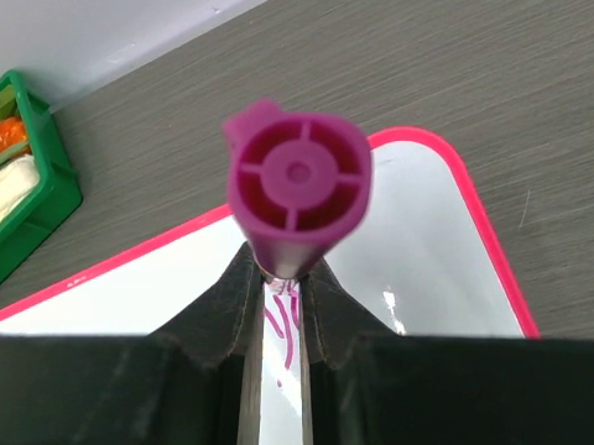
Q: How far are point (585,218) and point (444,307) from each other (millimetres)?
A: about 173 mm
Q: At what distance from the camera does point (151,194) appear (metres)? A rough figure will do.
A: about 0.51 m
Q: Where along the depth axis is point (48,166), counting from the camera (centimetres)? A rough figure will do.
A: about 52 cm
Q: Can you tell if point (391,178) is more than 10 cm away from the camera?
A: yes
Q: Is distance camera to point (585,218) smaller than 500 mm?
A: yes
